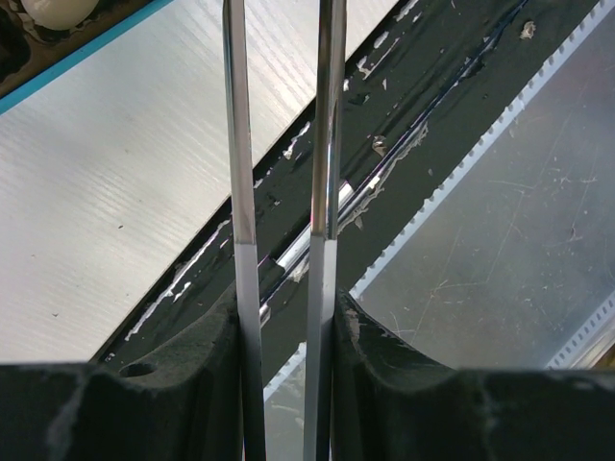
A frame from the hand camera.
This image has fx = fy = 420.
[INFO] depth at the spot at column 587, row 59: 32 cm
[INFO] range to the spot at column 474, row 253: 36 cm
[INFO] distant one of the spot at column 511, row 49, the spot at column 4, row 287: the spot at column 511, row 49
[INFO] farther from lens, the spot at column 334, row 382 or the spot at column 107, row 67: the spot at column 107, row 67
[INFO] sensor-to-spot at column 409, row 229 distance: 31 cm
